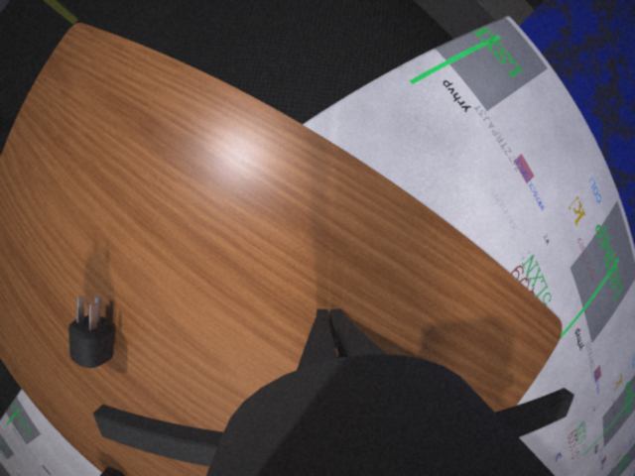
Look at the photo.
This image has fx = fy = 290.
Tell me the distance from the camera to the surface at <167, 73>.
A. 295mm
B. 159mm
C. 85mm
B.
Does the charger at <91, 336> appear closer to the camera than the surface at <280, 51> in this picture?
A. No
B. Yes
B.
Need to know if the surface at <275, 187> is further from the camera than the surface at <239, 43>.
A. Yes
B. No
B.
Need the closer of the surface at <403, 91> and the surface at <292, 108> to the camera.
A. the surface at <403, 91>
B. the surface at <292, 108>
A.
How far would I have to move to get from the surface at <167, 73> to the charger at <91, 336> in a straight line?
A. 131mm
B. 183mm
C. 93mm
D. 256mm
B.
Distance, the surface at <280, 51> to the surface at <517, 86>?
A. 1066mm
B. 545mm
A.
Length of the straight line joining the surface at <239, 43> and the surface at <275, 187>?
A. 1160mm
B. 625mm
A.
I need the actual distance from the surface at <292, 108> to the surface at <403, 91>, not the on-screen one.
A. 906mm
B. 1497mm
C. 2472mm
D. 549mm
A.
